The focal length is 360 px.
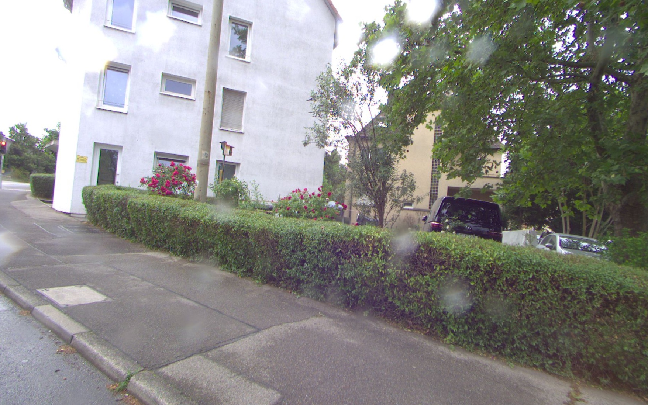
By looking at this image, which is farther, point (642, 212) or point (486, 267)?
point (642, 212)

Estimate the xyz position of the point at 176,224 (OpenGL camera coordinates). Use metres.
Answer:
(-2.84, -0.42, -7.09)

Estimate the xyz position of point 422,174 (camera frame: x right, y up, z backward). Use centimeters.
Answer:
(713, 195, -2621)

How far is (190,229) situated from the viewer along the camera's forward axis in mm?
6853

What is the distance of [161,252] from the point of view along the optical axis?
24.9ft

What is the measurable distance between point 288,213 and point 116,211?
4.36 metres

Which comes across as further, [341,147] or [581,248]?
[581,248]

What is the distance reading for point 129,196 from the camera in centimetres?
887

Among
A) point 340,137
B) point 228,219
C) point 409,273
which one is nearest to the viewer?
point 409,273

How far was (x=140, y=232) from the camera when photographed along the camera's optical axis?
8218 mm

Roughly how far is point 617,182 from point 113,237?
398 inches

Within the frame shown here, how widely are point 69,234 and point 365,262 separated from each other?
761 cm

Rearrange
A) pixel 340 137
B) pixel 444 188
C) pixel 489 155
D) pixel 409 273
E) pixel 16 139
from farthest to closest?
pixel 16 139
pixel 444 188
pixel 489 155
pixel 340 137
pixel 409 273

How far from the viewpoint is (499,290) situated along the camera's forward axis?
3.54m

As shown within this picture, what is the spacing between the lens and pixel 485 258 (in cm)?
358

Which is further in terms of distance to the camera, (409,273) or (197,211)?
(197,211)

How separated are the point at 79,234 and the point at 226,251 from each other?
4.97 meters

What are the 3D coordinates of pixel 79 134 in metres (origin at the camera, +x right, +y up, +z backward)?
(-8.13, 2.17, -12.42)

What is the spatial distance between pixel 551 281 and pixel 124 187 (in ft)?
37.3

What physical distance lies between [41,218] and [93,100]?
407 centimetres

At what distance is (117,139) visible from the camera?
42.0 ft

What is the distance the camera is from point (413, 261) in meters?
4.19

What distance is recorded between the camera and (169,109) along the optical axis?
13.4 m
